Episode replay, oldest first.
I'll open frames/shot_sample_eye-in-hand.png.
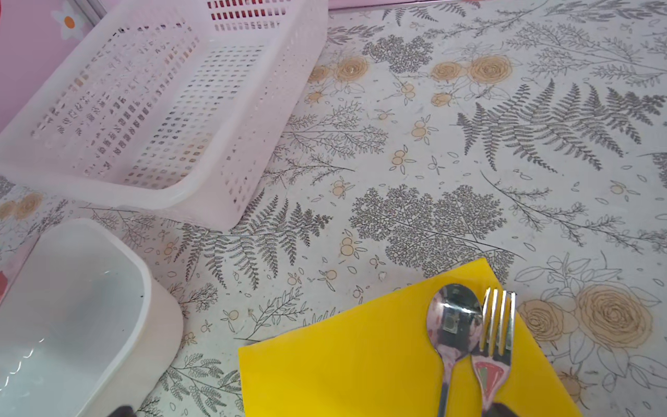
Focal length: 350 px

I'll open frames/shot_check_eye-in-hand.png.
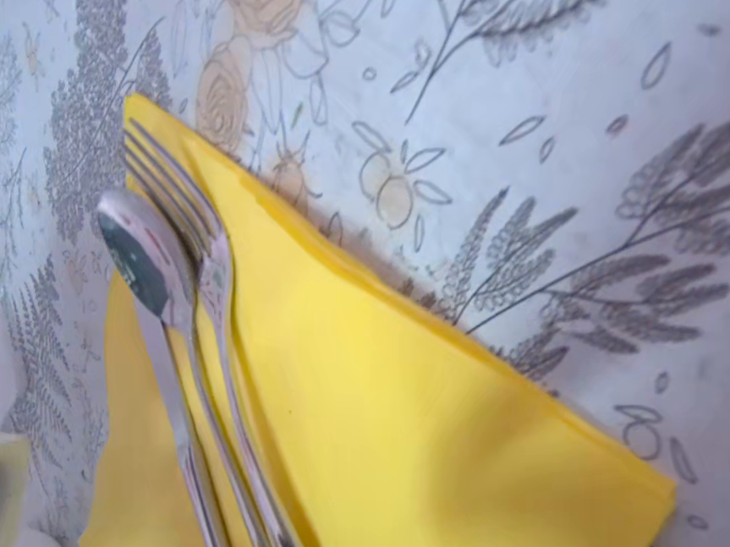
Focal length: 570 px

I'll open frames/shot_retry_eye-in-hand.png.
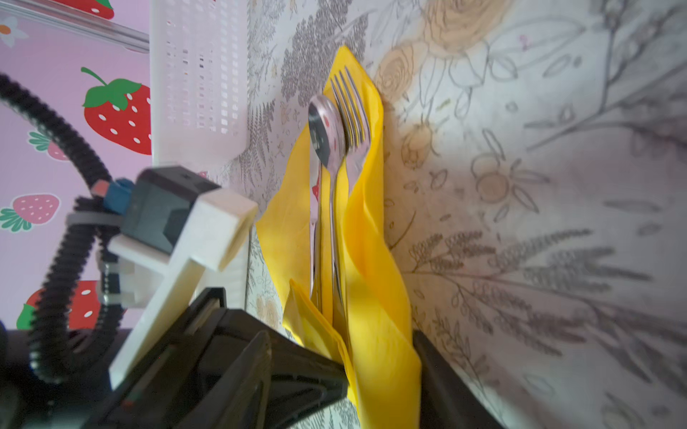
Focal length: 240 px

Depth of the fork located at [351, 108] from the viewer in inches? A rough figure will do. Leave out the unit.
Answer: 6
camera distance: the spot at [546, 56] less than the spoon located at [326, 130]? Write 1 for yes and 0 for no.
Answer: 1
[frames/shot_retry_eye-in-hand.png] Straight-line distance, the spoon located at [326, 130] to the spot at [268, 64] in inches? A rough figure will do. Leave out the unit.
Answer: 7
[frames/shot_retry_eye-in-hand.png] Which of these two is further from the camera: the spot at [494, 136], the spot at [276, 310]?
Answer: spot at [276, 310]
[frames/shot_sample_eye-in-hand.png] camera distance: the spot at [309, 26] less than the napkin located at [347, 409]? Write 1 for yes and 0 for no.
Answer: 0
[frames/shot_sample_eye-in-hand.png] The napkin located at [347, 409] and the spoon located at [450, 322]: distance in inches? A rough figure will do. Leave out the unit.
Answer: 3
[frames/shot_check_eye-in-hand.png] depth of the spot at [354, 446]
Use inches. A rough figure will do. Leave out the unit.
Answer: 5
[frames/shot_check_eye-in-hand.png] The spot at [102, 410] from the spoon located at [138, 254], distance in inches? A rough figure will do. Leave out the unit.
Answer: 4
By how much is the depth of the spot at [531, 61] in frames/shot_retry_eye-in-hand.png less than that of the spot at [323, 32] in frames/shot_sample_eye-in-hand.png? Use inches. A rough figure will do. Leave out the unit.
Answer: 14
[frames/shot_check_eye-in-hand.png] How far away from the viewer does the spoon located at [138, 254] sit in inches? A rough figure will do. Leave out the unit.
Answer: 7
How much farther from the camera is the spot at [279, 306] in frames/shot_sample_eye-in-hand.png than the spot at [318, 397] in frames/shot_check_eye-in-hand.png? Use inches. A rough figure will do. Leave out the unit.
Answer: 6
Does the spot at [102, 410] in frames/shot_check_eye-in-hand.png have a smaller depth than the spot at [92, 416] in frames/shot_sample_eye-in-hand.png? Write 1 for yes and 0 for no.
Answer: 0
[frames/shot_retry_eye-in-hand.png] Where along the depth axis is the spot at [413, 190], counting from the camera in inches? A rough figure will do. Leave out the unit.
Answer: 5
